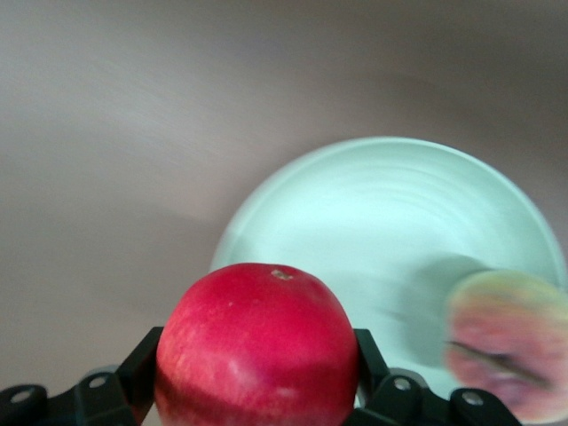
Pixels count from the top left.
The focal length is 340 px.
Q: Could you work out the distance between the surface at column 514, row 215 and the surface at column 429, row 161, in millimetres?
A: 67 millimetres.
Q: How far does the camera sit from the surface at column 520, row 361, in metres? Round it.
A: 0.18 metres.
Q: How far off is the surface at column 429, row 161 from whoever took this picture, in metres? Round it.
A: 0.23 metres.
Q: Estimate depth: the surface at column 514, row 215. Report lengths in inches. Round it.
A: 9 inches.
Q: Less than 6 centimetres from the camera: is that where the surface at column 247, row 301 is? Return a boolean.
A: False
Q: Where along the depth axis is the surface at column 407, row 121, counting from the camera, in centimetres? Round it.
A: 23 centimetres.
